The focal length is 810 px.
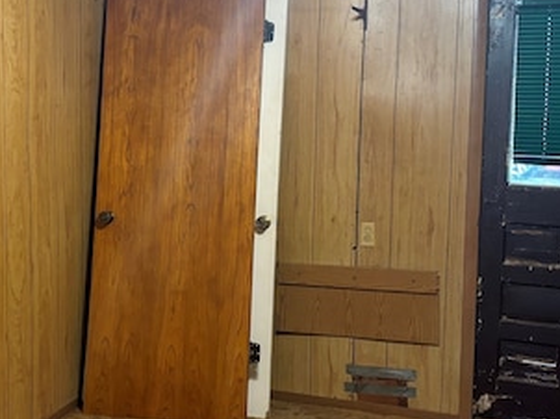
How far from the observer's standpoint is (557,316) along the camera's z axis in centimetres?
376

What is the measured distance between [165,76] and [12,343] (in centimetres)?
137

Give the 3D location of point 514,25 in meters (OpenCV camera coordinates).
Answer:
(1.01, -0.81, 3.68)

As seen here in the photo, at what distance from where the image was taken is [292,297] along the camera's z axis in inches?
157

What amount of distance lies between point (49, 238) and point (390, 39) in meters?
1.79

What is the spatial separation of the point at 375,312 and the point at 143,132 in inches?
54.0

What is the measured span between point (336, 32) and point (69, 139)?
1336 mm

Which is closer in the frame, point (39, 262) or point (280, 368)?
point (39, 262)

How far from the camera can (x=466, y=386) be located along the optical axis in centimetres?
385

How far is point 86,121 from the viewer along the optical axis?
3745 mm

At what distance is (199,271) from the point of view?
3.69 m

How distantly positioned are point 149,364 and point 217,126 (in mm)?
1133

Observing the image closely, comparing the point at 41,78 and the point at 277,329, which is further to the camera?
the point at 277,329

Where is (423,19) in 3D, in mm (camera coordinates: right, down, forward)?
(638, -855, 3749)

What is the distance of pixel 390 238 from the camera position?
3873mm

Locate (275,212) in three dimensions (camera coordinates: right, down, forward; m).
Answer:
(-0.03, 0.01, 3.74)

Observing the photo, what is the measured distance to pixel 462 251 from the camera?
3800 mm

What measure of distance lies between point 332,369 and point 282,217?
0.77 m

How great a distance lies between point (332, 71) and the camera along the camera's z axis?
3857 mm

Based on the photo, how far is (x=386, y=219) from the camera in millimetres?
3868
